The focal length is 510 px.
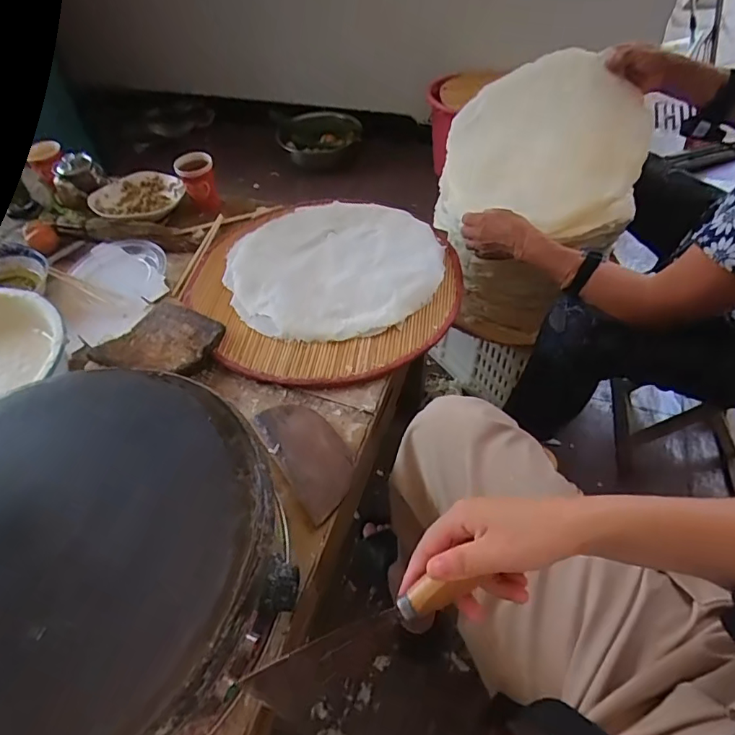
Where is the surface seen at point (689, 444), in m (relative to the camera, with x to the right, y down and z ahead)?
(0.715, 0.171, 1.123)

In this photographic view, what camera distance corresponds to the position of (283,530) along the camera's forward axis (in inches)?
21.03

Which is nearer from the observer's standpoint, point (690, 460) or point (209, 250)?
point (209, 250)

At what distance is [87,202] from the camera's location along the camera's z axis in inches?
38.72

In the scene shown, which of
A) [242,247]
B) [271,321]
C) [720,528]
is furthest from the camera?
[242,247]

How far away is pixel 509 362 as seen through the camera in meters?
1.077

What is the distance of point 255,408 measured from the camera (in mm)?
683

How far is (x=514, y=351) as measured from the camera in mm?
1045

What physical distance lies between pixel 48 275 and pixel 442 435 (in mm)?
733

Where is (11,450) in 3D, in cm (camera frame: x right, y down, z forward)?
(-33.4, 7.8, 47.6)

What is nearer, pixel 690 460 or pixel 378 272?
pixel 378 272

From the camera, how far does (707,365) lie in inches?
29.84

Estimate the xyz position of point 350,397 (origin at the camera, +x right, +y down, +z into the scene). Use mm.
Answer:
(-23, 40, 682)

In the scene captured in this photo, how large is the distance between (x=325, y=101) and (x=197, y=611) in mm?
2393

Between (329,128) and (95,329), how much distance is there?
1654 millimetres

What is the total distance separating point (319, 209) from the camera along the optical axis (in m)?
0.949

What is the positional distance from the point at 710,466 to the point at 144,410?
45.29 inches

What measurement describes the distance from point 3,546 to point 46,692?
0.132 m

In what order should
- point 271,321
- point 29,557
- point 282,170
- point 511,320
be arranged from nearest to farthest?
point 29,557 < point 271,321 < point 511,320 < point 282,170

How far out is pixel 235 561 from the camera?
39.7cm

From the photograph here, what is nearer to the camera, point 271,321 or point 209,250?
point 271,321

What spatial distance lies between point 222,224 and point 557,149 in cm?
74.4

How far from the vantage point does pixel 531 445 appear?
56.0 cm
